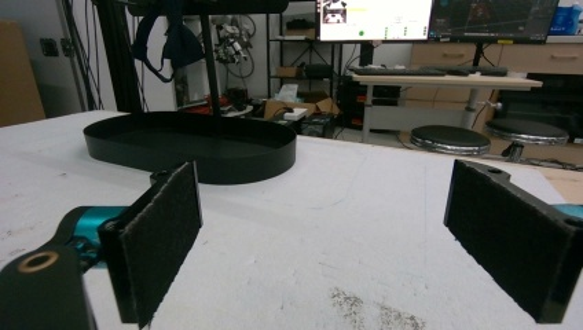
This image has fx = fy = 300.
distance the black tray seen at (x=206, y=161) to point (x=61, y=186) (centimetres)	15.1
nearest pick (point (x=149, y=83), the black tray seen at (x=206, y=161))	black tray seen at (x=206, y=161)
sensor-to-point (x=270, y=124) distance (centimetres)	42.2
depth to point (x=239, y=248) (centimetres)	21.1
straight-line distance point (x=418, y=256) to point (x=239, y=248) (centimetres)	12.4
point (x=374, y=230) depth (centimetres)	23.3
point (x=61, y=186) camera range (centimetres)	30.0
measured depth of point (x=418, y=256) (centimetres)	20.4
